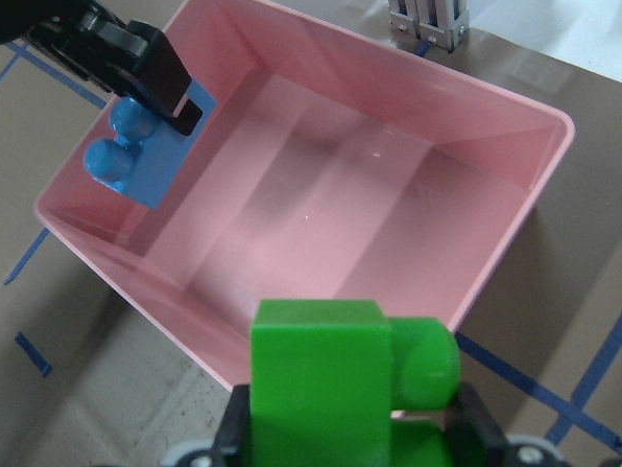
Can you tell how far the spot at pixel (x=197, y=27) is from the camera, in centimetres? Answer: 42.6 cm
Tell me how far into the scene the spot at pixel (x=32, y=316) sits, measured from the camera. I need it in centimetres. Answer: 49.0 cm
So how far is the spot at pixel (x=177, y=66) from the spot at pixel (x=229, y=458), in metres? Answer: 0.223 m
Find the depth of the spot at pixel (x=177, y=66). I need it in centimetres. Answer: 27.3 cm
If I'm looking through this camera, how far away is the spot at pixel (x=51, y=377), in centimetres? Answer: 45.9 cm
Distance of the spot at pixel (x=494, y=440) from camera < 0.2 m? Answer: Yes
